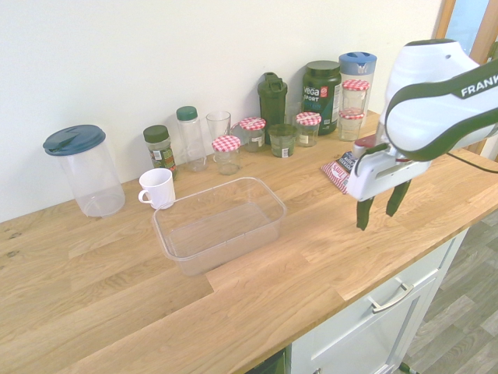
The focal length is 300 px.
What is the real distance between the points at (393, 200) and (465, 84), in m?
0.356
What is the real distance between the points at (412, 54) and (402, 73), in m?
0.028
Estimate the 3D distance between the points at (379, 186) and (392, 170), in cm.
3.8
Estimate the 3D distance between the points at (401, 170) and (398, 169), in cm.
1.1
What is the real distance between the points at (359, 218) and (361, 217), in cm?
0.9
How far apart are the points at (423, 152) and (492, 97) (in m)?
0.091
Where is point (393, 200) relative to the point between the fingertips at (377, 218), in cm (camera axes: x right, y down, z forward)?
3.4, -3.8, -0.1
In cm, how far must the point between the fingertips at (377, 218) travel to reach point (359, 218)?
5.4
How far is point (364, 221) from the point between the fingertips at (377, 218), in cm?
5.5
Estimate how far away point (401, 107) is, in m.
0.378
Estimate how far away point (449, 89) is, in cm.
33.2
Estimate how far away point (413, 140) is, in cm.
37.4
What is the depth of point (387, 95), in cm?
49.4
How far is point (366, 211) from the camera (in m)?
0.582
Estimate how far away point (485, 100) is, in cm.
30.9
